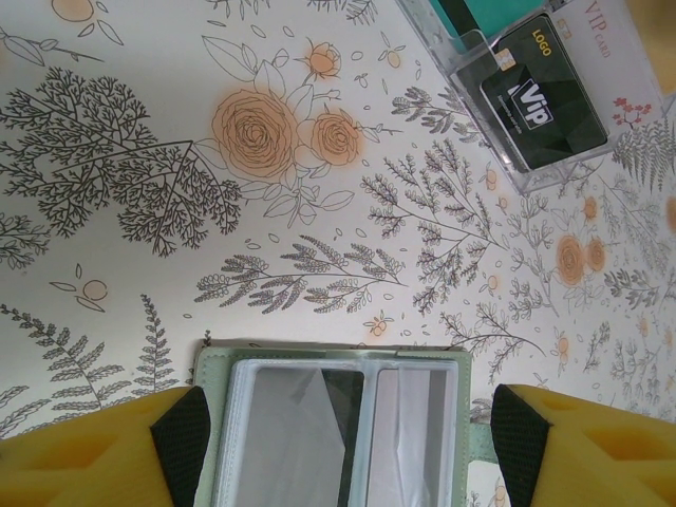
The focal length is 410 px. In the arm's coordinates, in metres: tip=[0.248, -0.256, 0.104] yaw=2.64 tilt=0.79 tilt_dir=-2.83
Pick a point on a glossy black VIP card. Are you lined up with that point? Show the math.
Glossy black VIP card: pixel (539, 99)
Going straight down, the gripper lands at: (227, 358)
Error right in the image: about 0.177 m
Error up in the image: about 0.137 m
Image right, in the arm's axes = (cos(yaw), sin(yaw)) = (cos(2.64), sin(2.64)) = (-0.877, 0.481)
Image up, in the arm's axes = (-sin(yaw), cos(yaw)) = (-0.481, -0.877)
Move = error right * image right + error up * image up = 0.177 * (-0.877, 0.481) + 0.137 * (-0.481, -0.877) = (-0.221, -0.035) m
New position = tip + move = (0.248, -0.256) + (-0.221, -0.035) = (0.027, -0.291) m
Length of the move = sqrt((-0.221)^2 + (-0.035)^2) = 0.224 m
Lined up (within 0.02 m)? 0.224 >= 0.02, so no
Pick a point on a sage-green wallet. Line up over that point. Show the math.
Sage-green wallet: pixel (318, 427)
Going straight down, the gripper lands at: (227, 358)
Error right in the image: about 0.040 m
Error up in the image: about -0.034 m
Image right, in the arm's axes = (cos(yaw), sin(yaw)) = (cos(2.64), sin(2.64)) = (-0.877, 0.481)
Image up, in the arm's axes = (-sin(yaw), cos(yaw)) = (-0.481, -0.877)
Move = error right * image right + error up * image up = 0.040 * (-0.877, 0.481) + (-0.034) * (-0.481, -0.877) = (-0.019, 0.049) m
New position = tip + move = (0.248, -0.256) + (-0.019, 0.049) = (0.229, -0.207) m
Length of the move = sqrt((-0.019)^2 + 0.049^2) = 0.053 m
Lined up already (within 0.02 m)? 0.053 >= 0.02, so no
